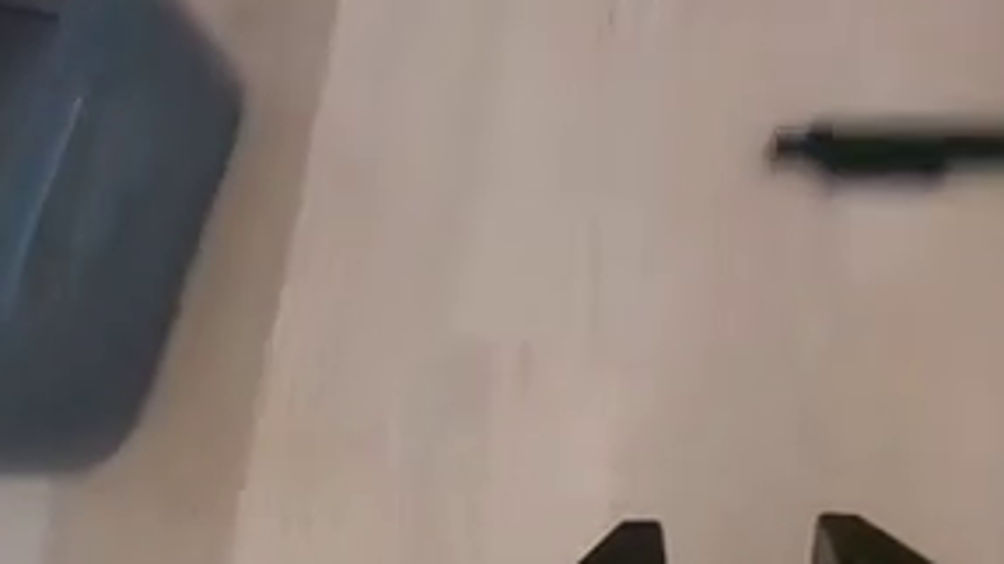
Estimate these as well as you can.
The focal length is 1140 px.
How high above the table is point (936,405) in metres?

~0.000 m

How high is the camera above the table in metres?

~0.273 m

